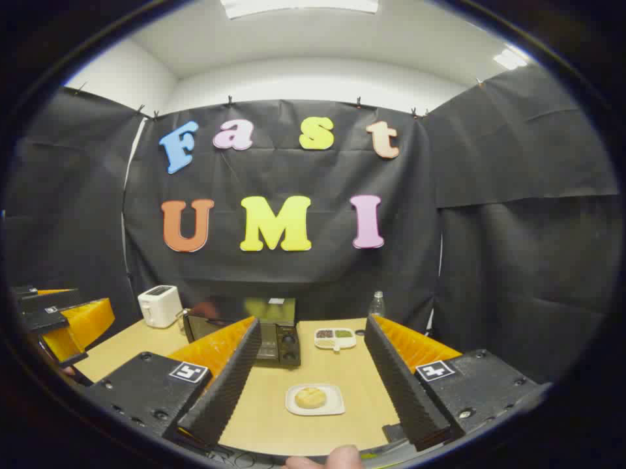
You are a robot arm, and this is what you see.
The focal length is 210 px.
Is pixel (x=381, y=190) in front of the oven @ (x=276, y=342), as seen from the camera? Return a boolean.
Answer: false
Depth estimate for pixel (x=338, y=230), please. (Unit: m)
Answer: 1.036m
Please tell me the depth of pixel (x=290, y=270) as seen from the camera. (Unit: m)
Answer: 1.009m
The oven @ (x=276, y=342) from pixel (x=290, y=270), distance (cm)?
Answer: 52.0cm
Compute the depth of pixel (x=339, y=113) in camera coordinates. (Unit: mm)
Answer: 1077mm
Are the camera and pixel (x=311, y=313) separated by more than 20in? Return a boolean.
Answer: true
